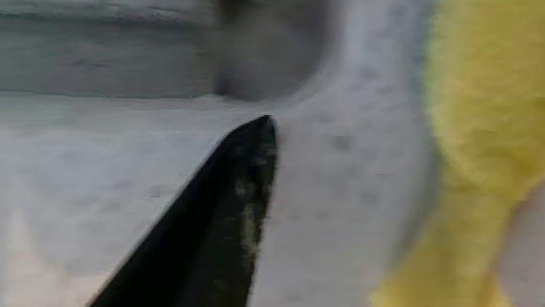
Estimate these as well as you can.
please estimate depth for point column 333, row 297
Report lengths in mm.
135
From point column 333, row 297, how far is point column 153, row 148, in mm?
48
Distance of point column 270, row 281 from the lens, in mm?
138
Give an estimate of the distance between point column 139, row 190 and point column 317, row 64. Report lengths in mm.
44
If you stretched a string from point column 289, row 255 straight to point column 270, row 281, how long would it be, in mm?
7
